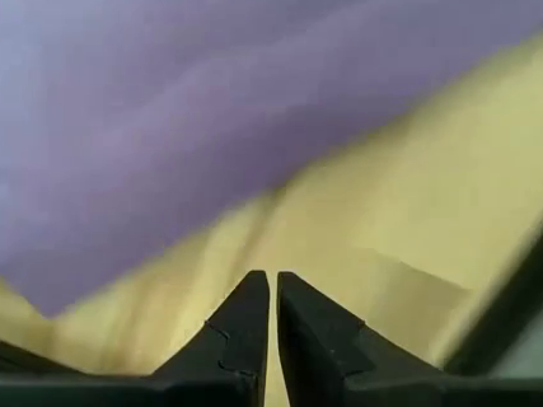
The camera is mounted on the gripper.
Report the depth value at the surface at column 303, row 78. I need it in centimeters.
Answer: About 13.1 cm.
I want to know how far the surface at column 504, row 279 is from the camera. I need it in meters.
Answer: About 0.153 m.
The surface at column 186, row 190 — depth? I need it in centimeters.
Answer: About 14.4 cm.
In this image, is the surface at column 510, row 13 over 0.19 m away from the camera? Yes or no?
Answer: No.
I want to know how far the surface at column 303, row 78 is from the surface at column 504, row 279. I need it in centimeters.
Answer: About 10.0 cm.
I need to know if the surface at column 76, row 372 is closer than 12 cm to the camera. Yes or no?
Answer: No.
